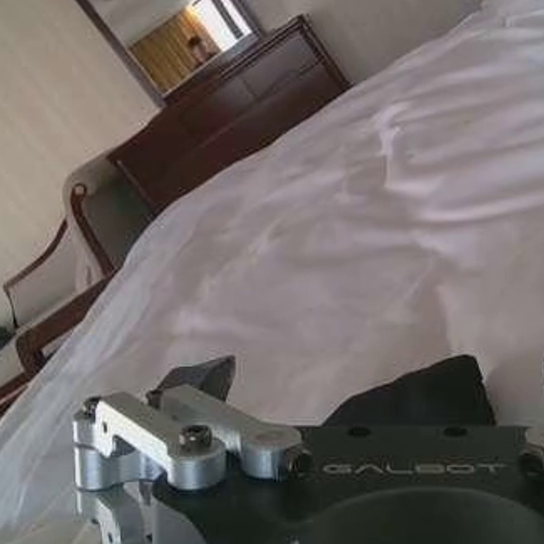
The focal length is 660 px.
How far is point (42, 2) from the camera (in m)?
3.39
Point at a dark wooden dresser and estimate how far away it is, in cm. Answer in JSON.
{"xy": [230, 112], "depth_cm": 313.2}
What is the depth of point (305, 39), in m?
3.04
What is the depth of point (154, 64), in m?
3.46
